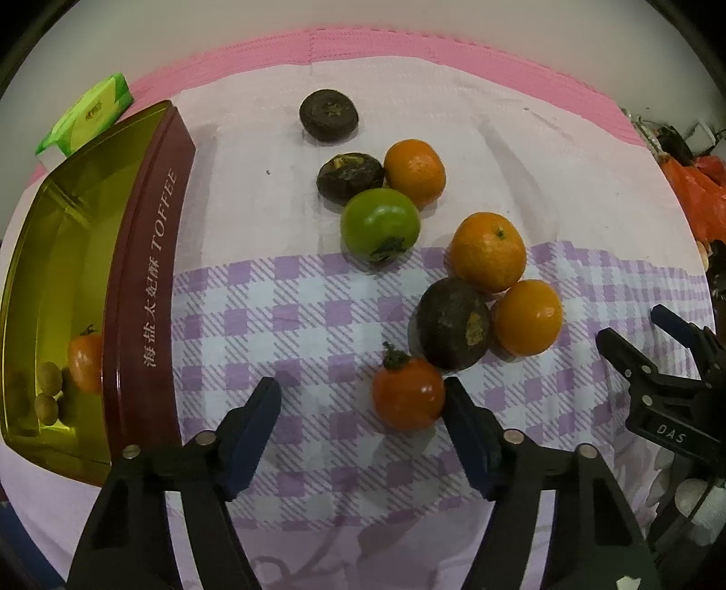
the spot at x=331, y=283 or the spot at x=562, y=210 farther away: spot at x=562, y=210
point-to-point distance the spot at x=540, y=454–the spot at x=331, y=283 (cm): 11
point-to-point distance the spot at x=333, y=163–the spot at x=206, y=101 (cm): 19
